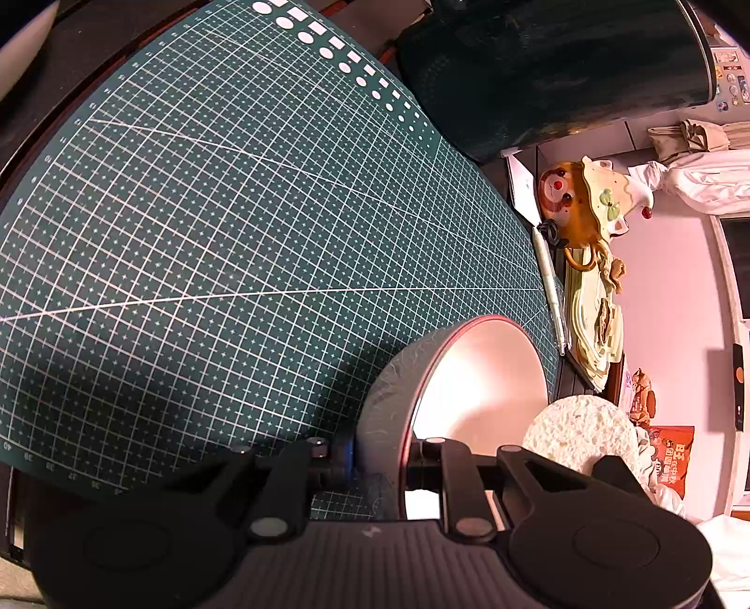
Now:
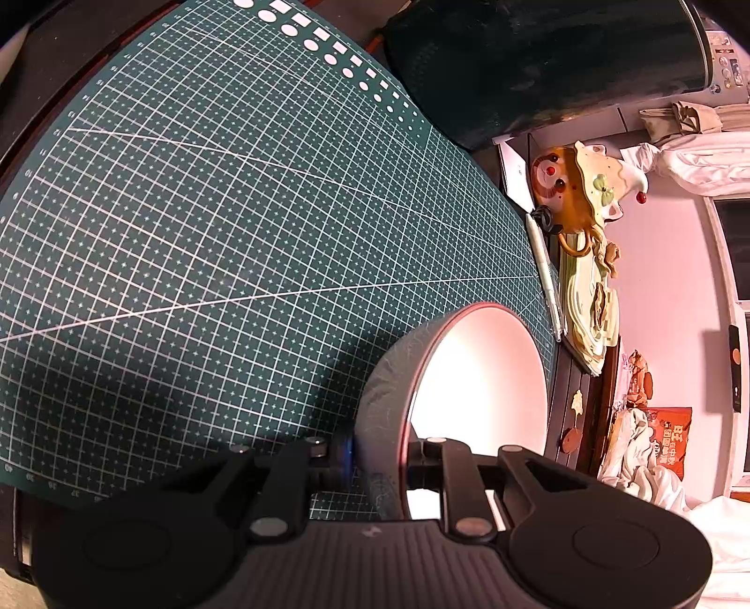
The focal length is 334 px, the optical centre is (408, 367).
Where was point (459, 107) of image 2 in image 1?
[469, 120]
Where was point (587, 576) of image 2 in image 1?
on the gripper
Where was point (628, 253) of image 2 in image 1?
[633, 271]
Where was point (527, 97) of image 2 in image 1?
[534, 111]
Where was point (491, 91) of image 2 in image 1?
[500, 105]
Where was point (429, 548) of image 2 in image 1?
on the gripper
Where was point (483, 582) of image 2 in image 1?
on the gripper
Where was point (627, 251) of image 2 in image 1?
[633, 269]
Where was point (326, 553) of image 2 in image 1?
on the gripper
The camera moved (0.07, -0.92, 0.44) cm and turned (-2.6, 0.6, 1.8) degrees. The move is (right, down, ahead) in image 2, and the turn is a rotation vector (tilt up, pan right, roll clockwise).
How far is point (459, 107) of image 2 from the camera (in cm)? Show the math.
Match in image 1: (469, 120)
Lens distortion: too large to triangulate
Estimated depth ≈ 20.1 cm
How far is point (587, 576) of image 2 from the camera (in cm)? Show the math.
Match in image 1: it moves with the camera, so can't triangulate
Estimated depth ≈ 4.4 cm
